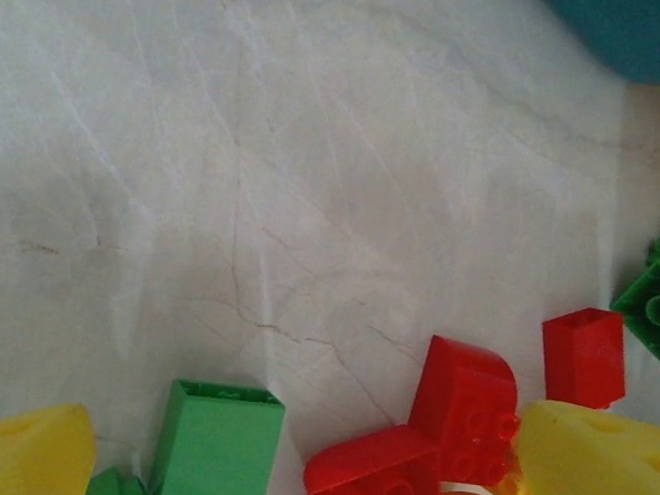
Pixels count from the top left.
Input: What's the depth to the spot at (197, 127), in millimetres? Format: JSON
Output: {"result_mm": 143}
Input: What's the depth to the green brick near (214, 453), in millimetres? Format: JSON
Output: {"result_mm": 136}
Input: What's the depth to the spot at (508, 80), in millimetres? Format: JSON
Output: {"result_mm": 199}
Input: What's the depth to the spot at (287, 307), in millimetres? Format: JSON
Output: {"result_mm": 161}
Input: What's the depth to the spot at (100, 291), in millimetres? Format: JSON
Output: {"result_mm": 134}
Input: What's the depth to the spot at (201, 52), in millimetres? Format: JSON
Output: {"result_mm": 142}
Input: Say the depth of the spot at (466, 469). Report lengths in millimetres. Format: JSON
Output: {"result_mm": 171}
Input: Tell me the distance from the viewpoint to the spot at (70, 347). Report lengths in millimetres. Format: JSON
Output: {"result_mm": 131}
